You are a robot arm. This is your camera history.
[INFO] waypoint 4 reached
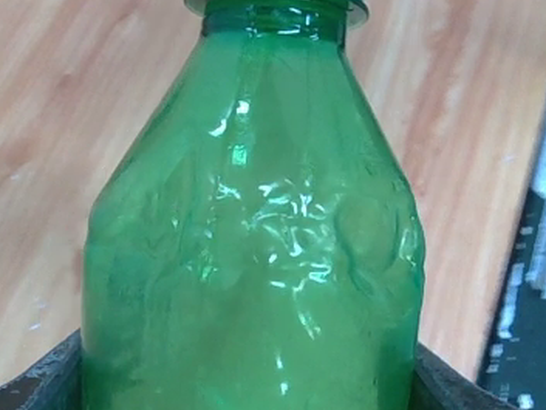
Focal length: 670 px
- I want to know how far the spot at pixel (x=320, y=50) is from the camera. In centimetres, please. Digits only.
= 11.1
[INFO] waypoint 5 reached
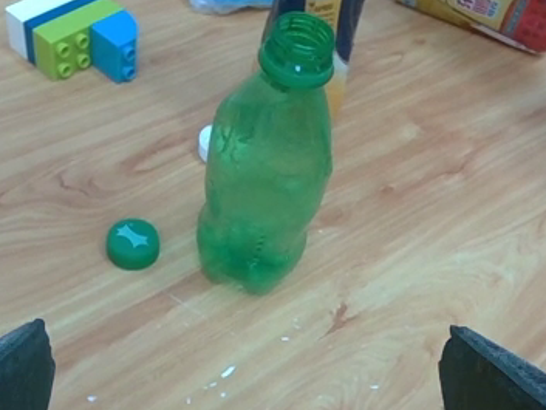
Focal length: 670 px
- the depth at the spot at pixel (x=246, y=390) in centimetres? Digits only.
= 33.8
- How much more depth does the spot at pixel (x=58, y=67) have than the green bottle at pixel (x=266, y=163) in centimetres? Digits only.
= 15.7
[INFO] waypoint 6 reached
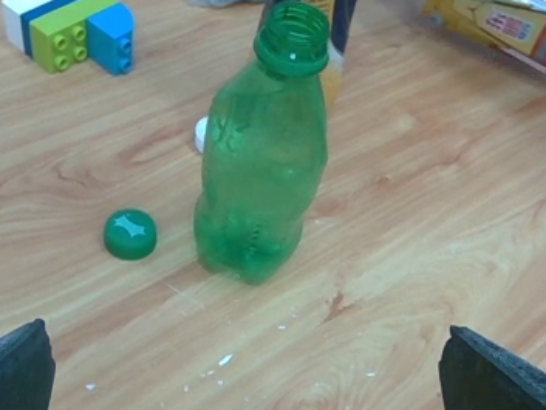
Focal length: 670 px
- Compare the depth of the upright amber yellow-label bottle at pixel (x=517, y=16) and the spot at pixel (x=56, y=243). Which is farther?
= upright amber yellow-label bottle at pixel (x=517, y=16)
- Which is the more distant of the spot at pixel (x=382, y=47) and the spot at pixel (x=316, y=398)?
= spot at pixel (x=382, y=47)
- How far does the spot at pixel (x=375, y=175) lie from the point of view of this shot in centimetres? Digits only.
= 45.8
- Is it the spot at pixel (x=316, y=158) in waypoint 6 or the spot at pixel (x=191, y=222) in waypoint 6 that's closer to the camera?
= spot at pixel (x=316, y=158) in waypoint 6
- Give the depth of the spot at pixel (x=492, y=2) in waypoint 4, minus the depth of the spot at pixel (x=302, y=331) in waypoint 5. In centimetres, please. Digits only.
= 6.2
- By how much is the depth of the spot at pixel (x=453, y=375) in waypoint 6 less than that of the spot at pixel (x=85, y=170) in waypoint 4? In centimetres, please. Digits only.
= 21.6
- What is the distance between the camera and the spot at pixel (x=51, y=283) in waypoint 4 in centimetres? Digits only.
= 32.7
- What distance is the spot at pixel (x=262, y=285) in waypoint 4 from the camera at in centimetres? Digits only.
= 9.5
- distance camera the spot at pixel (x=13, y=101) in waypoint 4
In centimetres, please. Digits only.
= 36.8
